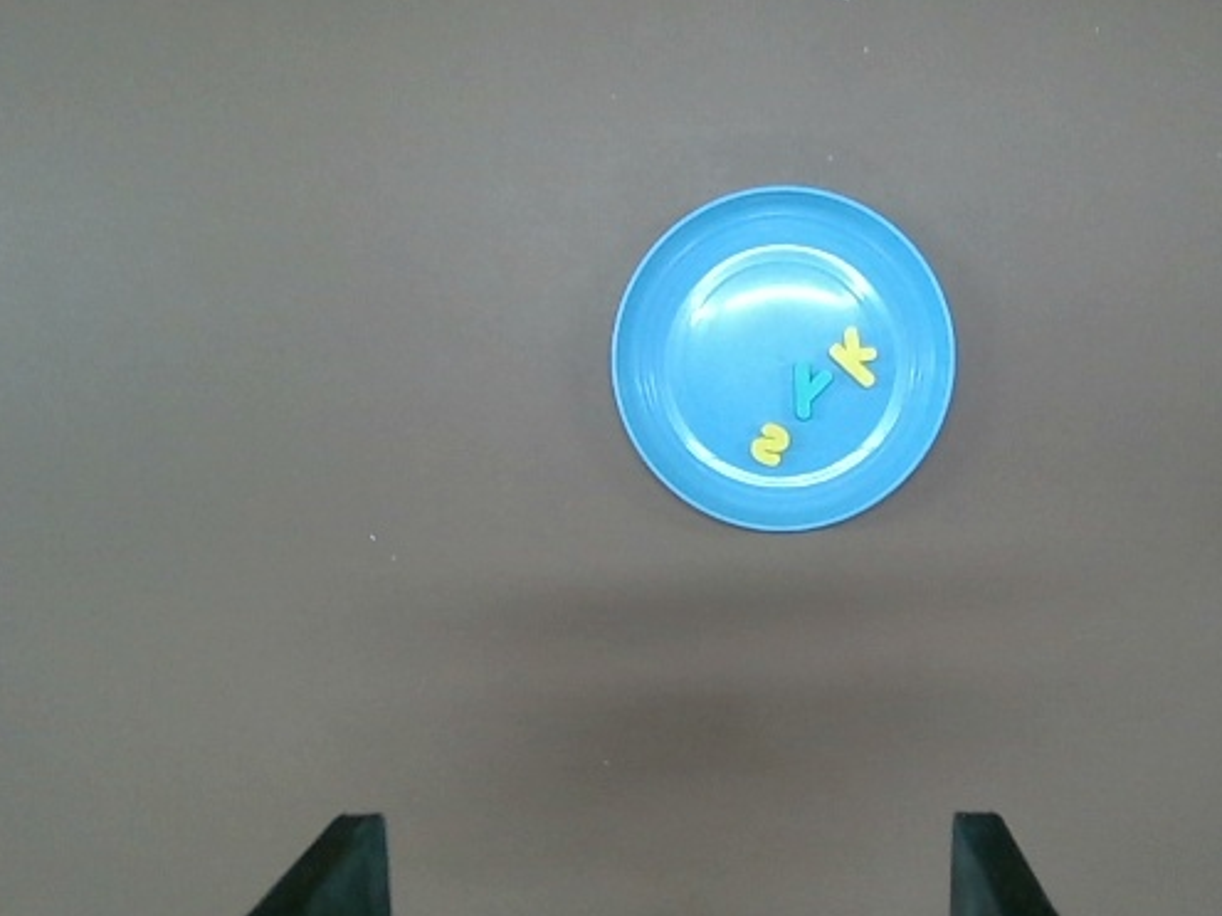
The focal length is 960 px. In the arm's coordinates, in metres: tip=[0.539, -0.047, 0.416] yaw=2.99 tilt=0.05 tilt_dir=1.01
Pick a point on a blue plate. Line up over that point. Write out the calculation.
Blue plate: at (783, 349)
Where the gripper would land: (730, 484)
Error right in the image: about 0.033 m
Error up in the image: about 0.079 m
Image right, in the arm's axes = (cos(yaw), sin(yaw)) = (cos(2.99), sin(2.99)) = (-0.989, 0.151)
Image up, in the arm's axes = (-sin(yaw), cos(yaw)) = (-0.151, -0.989)
Move = error right * image right + error up * image up = 0.033 * (-0.989, 0.151) + 0.079 * (-0.151, -0.989) = (-0.045, -0.073) m
Goal = tip + move = (0.539, -0.047) + (-0.045, -0.073) = (0.494, -0.120) m
Length of the move = sqrt((-0.045)^2 + (-0.073)^2) = 0.086 m
Lined up to begin with (within 0.02 m)? 0.086 >= 0.02, so no
